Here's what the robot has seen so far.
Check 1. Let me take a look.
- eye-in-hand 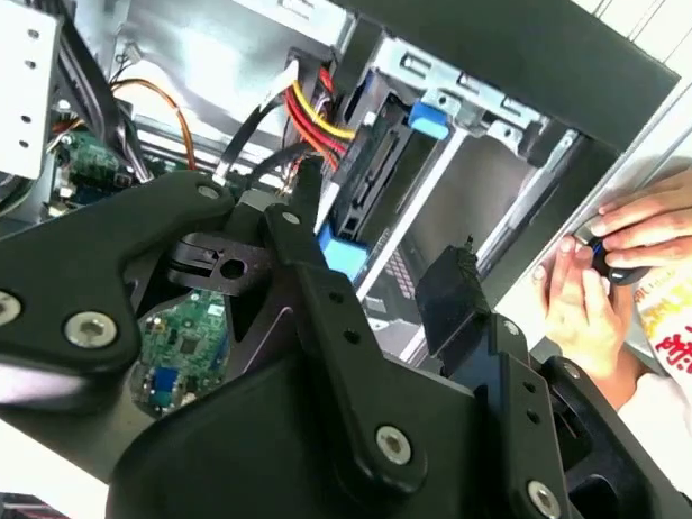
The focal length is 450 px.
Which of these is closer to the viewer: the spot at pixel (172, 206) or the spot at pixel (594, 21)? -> the spot at pixel (172, 206)
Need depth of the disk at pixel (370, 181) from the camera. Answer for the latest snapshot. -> ~8.1 inches
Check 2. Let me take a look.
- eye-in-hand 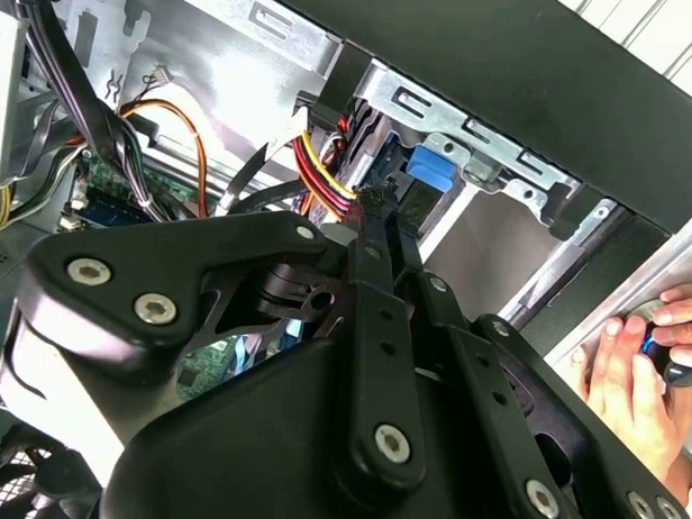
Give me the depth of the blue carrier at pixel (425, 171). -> ~6.1 inches
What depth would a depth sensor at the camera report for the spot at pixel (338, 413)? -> ~2.8 inches
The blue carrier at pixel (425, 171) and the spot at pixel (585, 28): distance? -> ~2.4 inches
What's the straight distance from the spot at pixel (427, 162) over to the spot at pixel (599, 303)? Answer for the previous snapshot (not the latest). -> ~12.3 inches
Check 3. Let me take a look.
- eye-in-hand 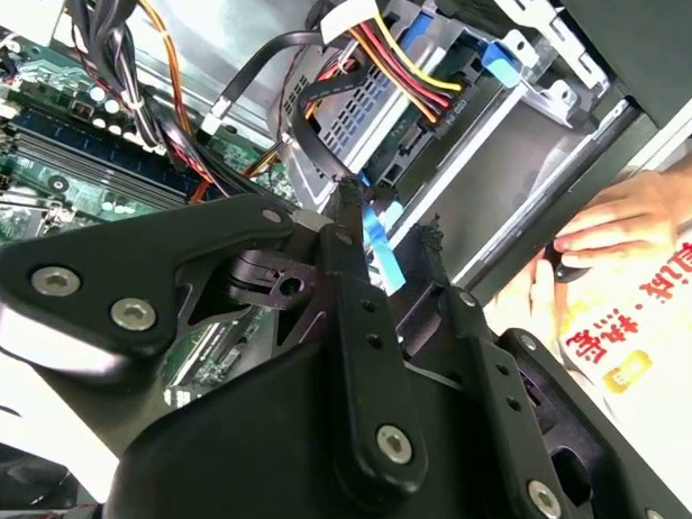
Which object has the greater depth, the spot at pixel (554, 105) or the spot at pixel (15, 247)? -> the spot at pixel (554, 105)
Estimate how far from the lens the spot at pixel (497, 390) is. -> ~3.3 inches
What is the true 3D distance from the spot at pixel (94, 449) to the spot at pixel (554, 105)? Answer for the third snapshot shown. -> ~8.3 inches
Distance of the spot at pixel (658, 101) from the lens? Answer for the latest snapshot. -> ~7.5 inches
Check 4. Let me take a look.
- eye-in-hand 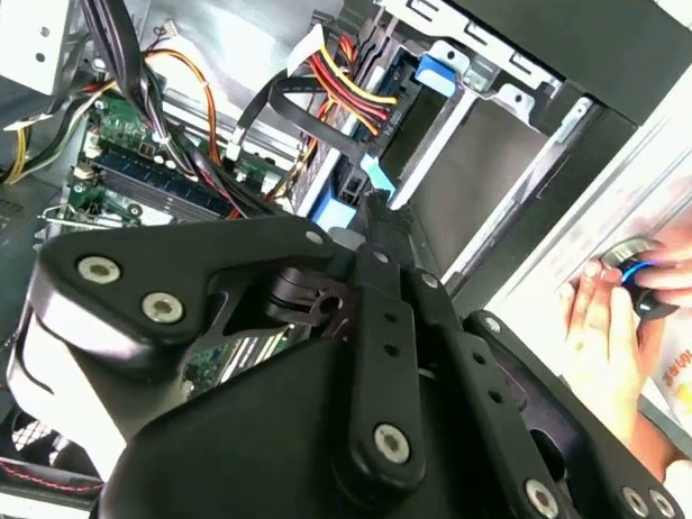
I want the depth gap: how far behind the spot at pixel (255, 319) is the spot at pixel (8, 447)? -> ~8.1 inches
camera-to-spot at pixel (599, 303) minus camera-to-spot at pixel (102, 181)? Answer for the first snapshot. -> ~4.1 inches
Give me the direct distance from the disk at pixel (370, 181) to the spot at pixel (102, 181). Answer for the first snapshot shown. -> ~8.7 inches
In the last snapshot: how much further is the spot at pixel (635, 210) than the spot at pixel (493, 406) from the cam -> ~12.8 inches
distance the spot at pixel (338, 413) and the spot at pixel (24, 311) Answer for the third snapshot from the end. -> ~2.0 inches
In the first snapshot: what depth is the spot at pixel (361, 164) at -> ~8.1 inches
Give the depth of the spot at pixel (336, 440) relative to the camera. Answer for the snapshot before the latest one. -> ~2.6 inches
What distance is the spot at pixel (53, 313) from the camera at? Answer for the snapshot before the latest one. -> ~2.4 inches
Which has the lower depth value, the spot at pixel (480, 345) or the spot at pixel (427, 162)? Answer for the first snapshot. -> the spot at pixel (480, 345)
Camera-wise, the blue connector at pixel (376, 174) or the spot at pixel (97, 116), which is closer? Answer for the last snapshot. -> the blue connector at pixel (376, 174)
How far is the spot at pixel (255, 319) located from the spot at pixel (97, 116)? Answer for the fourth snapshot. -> ~11.3 inches
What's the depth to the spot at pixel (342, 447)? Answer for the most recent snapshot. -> ~2.5 inches
